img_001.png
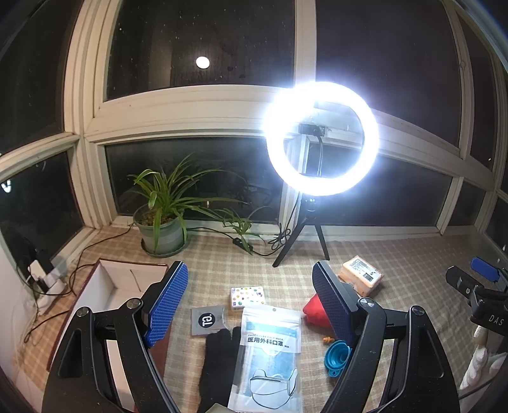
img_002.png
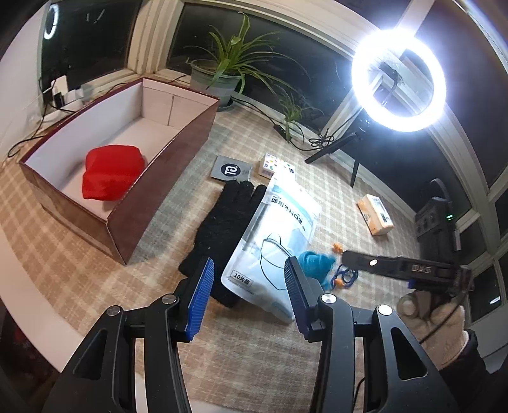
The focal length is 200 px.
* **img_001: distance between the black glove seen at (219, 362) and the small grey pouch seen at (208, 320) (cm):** 10.5
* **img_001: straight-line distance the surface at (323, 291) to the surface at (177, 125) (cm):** 51.2
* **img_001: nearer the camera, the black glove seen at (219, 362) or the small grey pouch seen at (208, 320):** black glove
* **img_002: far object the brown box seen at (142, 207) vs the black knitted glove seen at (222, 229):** black knitted glove
